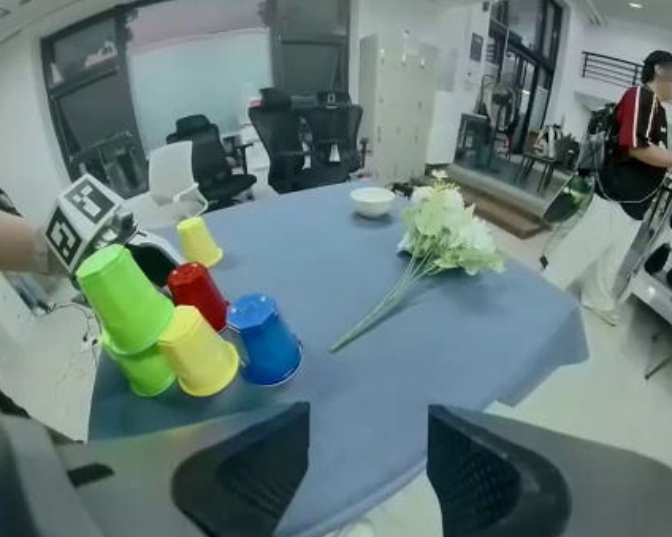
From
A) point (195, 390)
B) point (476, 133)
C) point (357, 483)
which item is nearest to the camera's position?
point (357, 483)

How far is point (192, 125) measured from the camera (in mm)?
1958

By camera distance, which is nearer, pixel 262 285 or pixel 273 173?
pixel 262 285

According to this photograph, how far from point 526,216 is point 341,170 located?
2.011 m

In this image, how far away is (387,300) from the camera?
0.313m

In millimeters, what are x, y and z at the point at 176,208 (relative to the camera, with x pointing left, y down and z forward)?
(1191, -461, 1648)

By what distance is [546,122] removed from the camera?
3.529 m

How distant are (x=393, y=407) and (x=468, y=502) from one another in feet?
0.538

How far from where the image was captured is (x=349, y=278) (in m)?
0.372

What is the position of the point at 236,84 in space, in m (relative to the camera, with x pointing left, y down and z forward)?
(1.205, -2.158, 2.421)

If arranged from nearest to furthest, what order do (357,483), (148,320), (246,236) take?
(357,483)
(148,320)
(246,236)

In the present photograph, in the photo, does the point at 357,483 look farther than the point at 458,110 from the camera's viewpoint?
No

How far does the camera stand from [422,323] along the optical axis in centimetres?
28.5

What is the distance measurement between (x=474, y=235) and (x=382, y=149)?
114.35 inches

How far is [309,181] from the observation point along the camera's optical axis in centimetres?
180.2

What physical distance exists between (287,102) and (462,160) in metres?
2.907

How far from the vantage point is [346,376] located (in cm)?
23.6

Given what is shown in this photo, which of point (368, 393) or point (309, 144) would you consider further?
point (309, 144)

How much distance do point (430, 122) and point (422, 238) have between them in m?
3.298

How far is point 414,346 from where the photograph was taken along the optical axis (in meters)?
0.259

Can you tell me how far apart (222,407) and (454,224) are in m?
0.386

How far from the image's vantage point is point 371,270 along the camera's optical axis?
38.6 centimetres

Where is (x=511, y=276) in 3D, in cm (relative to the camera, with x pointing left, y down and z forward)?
(-30.2, 0.8, 34.9)
